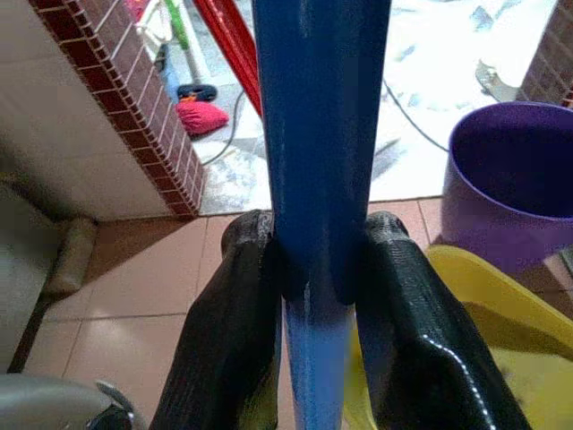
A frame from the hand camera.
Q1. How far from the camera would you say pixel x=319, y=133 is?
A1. 6.3 centimetres

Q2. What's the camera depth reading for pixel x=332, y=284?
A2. 8.5 centimetres

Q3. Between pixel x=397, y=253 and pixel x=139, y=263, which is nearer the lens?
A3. pixel x=397, y=253

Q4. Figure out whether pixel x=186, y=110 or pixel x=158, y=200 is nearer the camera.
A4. pixel x=158, y=200

